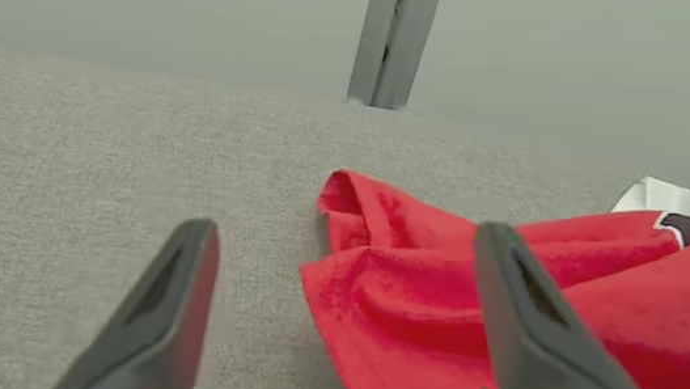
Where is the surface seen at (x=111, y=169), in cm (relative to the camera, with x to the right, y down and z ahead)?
(-11.3, -1.2, 30.7)

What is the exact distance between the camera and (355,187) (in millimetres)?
283

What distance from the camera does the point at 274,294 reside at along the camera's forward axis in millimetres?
257

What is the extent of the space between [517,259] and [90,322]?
17.9 cm

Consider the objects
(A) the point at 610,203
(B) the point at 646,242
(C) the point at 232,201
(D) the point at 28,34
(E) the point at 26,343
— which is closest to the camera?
(E) the point at 26,343

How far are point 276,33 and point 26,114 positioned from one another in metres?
0.43

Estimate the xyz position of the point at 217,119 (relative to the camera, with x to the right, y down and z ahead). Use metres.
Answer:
(-0.076, -0.045, 0.381)

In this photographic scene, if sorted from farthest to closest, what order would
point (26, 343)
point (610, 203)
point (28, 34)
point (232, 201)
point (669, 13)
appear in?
point (669, 13) → point (28, 34) → point (610, 203) → point (232, 201) → point (26, 343)

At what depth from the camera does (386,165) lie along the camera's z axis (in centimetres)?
37.3

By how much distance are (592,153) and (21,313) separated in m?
0.39

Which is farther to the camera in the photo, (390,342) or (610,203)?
(610,203)

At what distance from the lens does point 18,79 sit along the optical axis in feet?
1.24

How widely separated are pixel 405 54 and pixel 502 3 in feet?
0.40

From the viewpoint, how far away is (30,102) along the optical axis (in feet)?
1.16

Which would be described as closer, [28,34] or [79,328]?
[79,328]

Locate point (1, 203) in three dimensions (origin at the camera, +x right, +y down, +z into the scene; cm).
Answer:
(-14.7, 0.4, 26.8)

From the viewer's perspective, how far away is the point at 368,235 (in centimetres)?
26.0

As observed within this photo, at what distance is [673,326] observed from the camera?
0.22 m

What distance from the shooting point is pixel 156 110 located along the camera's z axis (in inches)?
14.84

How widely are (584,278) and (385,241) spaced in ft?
0.25

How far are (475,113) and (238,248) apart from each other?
1.929ft

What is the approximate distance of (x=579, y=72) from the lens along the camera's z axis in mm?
800

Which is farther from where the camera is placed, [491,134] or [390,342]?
[491,134]
